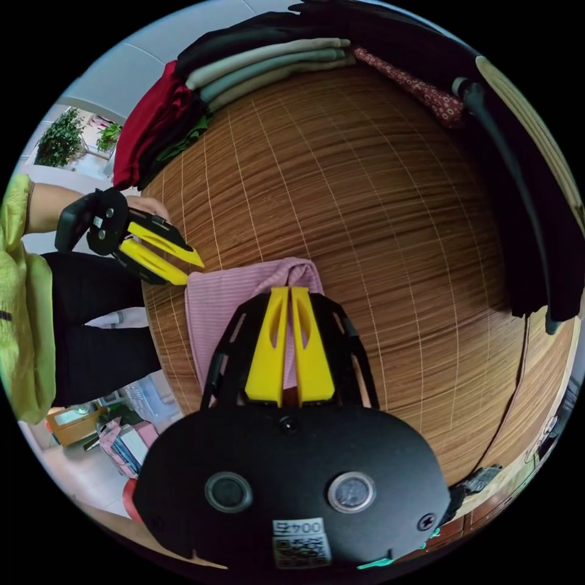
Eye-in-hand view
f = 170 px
Need depth of pixel (364, 202) from the camera. (Unit: inches) A rough figure will do.
Answer:
~7 inches
